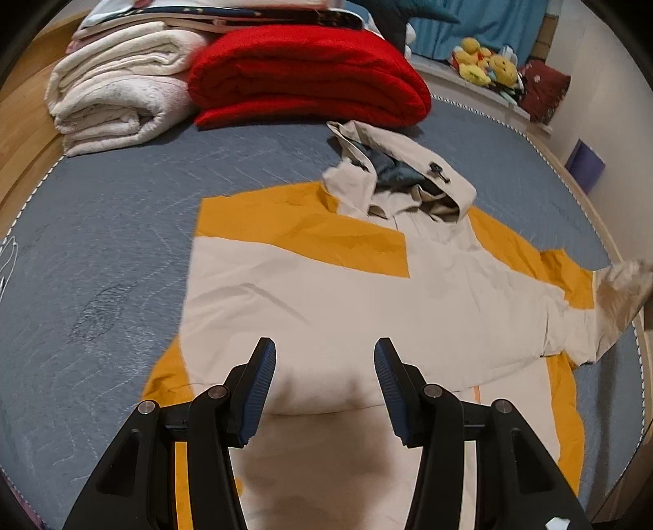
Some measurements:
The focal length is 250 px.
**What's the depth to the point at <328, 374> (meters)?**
The range from the camera to the point at <328, 374> is 0.23 meters.

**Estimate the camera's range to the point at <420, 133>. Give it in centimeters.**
The distance from the camera to the point at <420, 133> is 57 centimeters.

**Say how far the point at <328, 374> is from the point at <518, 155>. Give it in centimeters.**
Going straight from the point at <328, 374> to the point at <518, 155> covers 100 centimeters.

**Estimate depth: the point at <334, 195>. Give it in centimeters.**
In this image, the depth of the point at <334, 195> is roughly 32 centimeters.

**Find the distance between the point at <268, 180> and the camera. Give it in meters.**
From the viewpoint of this photo, the point at <268, 180> is 0.39 meters away.

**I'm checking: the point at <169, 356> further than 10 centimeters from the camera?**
yes

